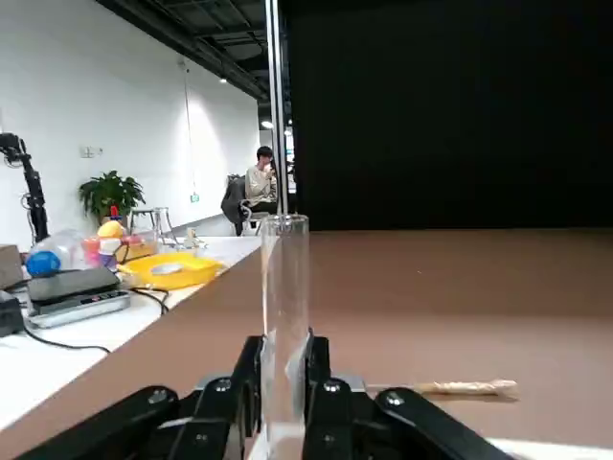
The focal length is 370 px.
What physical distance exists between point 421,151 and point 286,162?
0.460m

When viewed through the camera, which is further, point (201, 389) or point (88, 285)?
point (88, 285)

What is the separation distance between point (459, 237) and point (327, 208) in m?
0.458

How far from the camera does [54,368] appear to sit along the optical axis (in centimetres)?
43.9

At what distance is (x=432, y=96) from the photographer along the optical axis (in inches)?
47.37

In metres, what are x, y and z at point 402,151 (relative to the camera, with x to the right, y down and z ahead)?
(0.319, -0.281, 1.254)

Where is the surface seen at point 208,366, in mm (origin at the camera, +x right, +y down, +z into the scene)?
(-114, 149, 421)

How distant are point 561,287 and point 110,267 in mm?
941

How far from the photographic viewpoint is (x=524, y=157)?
117.9cm

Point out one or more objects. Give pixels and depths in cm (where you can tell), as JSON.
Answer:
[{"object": "potted plant", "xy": [111, 195]}, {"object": "upright test tube", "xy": [285, 278], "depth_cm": 13.5}, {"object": "seated person", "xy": [261, 185]}]

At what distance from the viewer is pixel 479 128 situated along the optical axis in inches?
46.91

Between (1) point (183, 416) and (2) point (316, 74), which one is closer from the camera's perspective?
(1) point (183, 416)

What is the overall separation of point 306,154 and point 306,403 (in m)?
1.229

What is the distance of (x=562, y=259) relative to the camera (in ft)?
2.658

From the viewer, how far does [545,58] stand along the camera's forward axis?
1.121m

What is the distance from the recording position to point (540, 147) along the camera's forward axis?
45.78 inches

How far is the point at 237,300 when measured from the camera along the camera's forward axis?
64.2 centimetres

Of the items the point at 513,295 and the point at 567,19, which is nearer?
the point at 513,295
